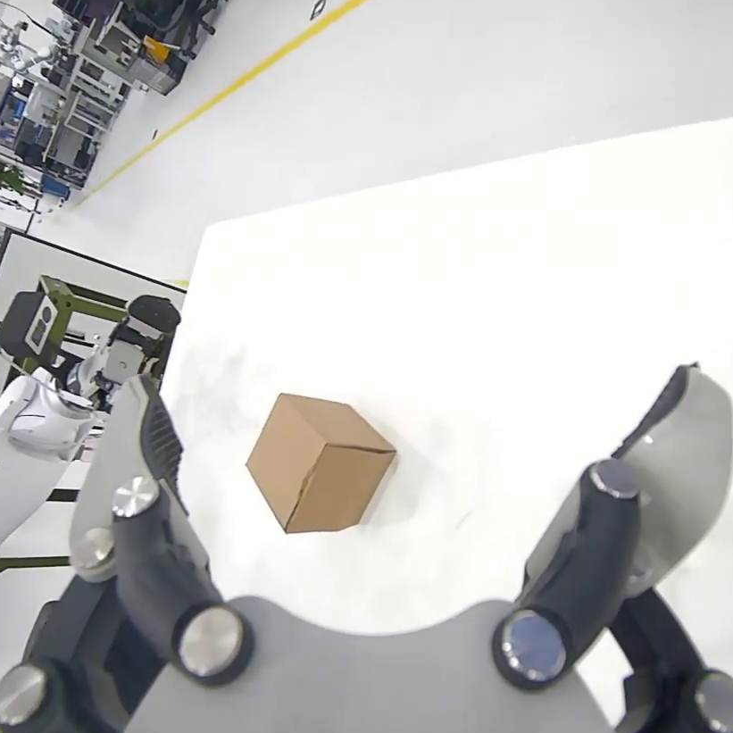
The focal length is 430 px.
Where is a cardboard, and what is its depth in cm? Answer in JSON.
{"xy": [318, 463], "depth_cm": 32.5}
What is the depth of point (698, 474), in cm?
8.0
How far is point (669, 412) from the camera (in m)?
0.085
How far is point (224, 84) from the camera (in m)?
2.730
